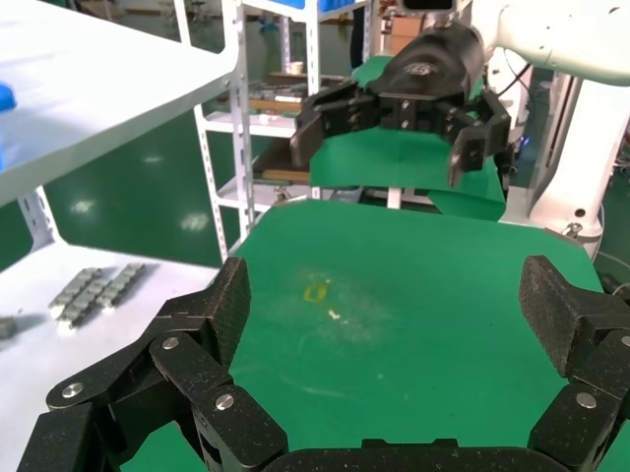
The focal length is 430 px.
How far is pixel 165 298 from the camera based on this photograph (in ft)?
2.643

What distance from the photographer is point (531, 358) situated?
52.4cm

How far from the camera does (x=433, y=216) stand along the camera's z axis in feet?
2.725

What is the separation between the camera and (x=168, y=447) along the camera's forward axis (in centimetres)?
43.1

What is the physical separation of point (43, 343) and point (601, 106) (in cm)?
184.4

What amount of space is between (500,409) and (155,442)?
368mm

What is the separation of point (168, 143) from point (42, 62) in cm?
294.7

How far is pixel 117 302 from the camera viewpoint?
0.798 metres

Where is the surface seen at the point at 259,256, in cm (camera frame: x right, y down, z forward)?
(-8.9, 3.3, 71.6)

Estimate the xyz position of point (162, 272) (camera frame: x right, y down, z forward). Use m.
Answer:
(-0.295, 0.073, 0.867)

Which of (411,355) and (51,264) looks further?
(51,264)

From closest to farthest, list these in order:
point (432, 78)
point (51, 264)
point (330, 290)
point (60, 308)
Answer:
1. point (432, 78)
2. point (330, 290)
3. point (60, 308)
4. point (51, 264)

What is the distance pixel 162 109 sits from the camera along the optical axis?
1.598 feet

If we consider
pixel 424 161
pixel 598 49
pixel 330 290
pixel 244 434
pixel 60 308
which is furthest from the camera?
pixel 424 161

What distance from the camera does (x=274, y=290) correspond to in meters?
0.642

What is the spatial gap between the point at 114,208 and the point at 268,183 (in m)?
1.259

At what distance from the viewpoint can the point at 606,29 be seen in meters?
0.450

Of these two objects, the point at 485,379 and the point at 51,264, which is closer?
the point at 485,379

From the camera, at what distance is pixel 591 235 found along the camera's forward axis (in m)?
1.649

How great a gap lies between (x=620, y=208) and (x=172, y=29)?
4.220 m

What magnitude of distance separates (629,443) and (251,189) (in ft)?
2.067

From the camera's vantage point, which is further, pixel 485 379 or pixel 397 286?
pixel 397 286

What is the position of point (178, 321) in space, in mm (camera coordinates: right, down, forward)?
(-37, 23, 120)
